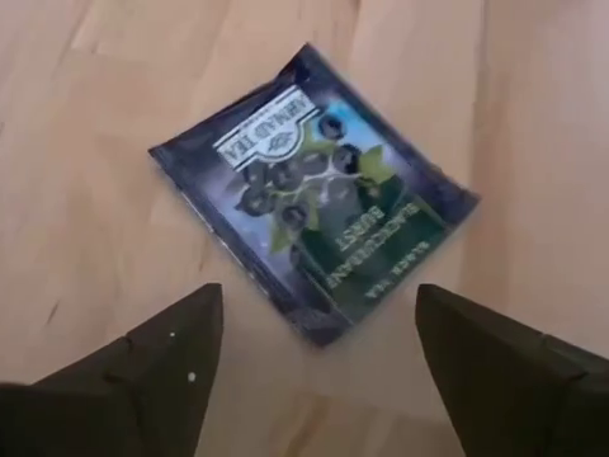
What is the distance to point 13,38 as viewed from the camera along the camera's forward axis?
0.134 m

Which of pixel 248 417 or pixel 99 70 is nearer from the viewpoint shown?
pixel 248 417

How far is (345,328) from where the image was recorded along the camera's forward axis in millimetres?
111

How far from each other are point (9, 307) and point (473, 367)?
11.4 cm

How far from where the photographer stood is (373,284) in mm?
116

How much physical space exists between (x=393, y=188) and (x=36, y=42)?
128mm

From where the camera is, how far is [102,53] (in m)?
0.135

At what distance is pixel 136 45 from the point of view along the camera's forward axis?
13.8cm

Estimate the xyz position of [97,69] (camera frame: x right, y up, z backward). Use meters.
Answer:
(-0.069, 0.053, -0.133)

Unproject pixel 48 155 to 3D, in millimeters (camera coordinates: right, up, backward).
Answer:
(-78, 22, -121)

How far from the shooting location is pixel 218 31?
0.143 m

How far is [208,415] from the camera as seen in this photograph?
0.334ft

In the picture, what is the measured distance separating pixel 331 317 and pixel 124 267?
2.31 inches

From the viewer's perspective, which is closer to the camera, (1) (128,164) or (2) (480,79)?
(1) (128,164)

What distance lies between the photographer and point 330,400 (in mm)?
106

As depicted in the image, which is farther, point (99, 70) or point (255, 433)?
point (99, 70)

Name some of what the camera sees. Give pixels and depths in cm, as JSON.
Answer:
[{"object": "dark sachet", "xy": [310, 241], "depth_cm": 11.7}]

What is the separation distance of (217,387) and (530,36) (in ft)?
0.540
